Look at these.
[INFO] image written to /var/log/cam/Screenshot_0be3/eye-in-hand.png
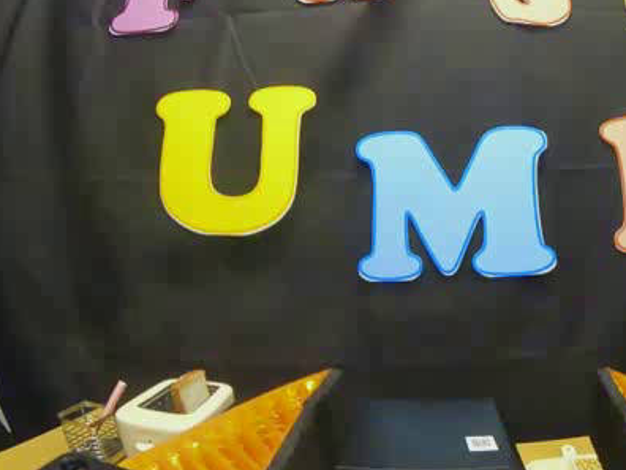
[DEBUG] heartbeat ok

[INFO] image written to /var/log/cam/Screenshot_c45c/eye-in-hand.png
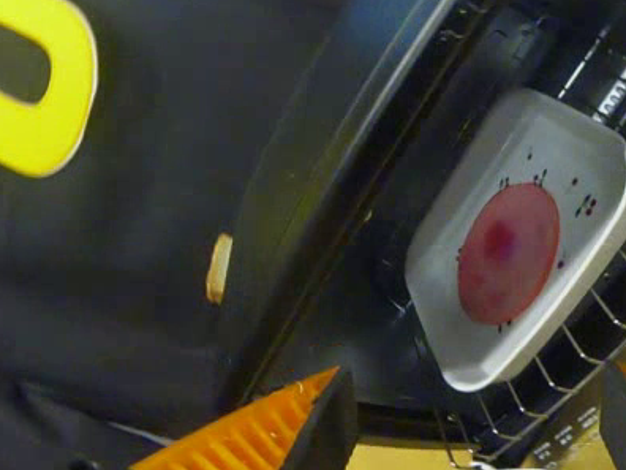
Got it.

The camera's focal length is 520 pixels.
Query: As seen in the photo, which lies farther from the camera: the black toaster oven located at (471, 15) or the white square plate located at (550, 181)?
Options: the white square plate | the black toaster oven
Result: the white square plate
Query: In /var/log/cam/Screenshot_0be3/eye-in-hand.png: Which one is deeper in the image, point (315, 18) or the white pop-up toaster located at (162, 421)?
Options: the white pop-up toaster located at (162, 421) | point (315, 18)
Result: point (315, 18)
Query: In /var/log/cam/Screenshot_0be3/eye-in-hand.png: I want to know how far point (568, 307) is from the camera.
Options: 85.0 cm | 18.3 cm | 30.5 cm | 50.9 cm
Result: 85.0 cm
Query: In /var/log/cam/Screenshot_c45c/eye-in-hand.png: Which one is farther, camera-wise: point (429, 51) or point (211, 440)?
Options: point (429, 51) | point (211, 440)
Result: point (429, 51)
